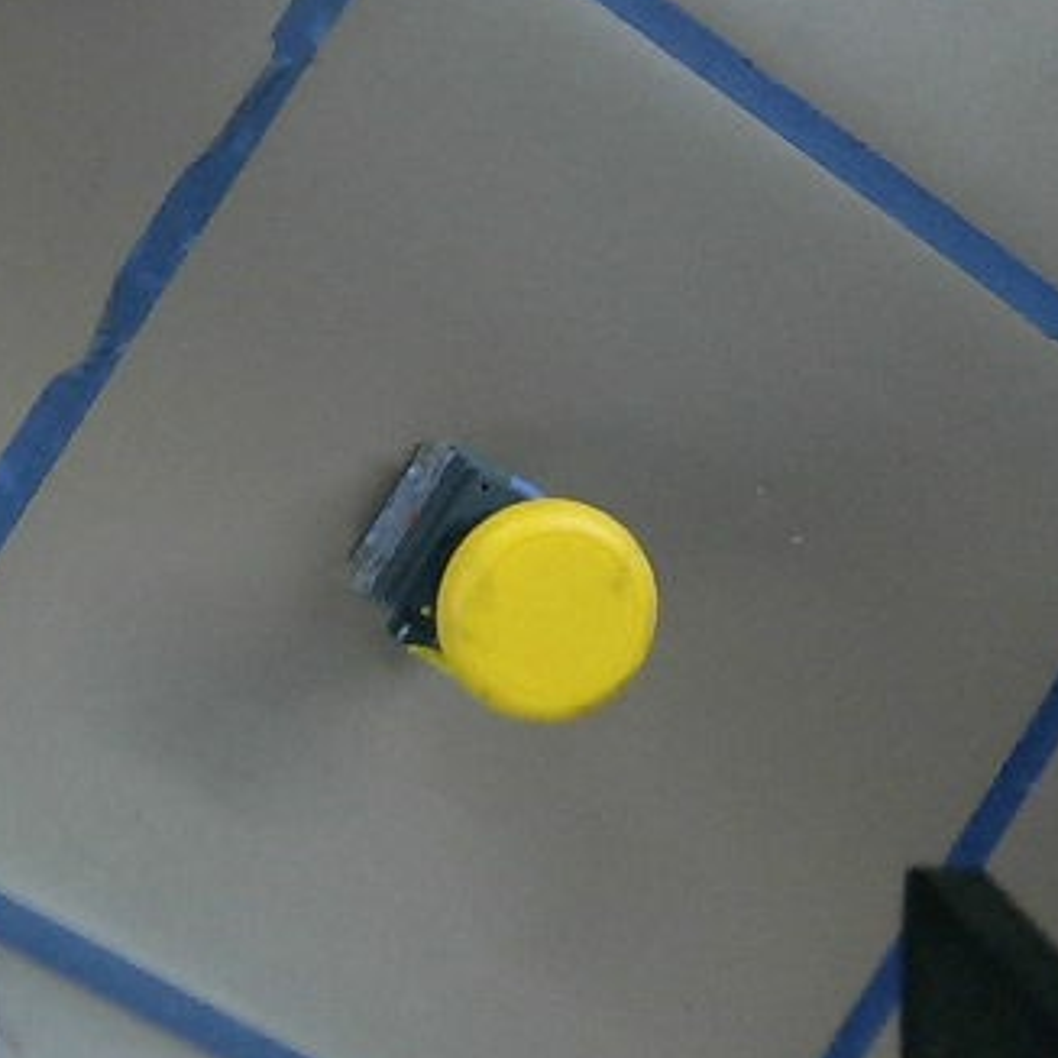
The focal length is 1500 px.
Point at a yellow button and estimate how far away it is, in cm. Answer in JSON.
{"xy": [551, 603], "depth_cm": 26.0}
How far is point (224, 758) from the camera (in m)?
0.321
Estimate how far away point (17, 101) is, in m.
0.302
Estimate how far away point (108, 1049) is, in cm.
32.1
